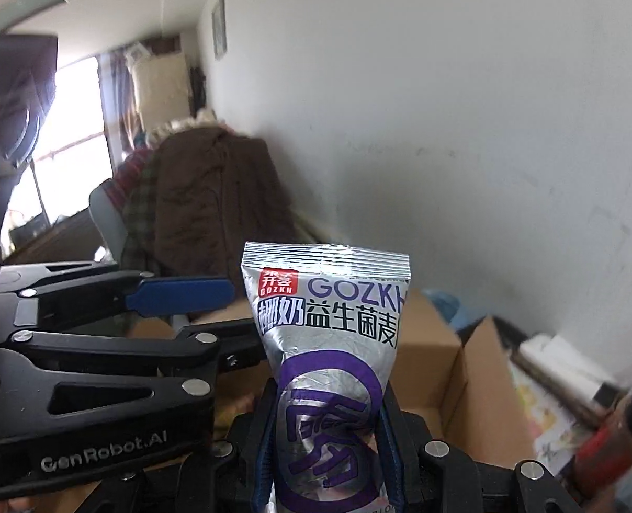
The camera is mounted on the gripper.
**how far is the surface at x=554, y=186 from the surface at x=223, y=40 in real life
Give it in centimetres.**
180.7 cm

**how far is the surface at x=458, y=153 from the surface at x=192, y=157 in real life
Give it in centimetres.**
53.8 cm

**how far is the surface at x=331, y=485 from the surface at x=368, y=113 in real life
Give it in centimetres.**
63.7 cm

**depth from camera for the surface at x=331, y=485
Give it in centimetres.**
7.5 cm

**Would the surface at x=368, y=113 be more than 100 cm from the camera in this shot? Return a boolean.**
False

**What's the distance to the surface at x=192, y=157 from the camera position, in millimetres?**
663 mm

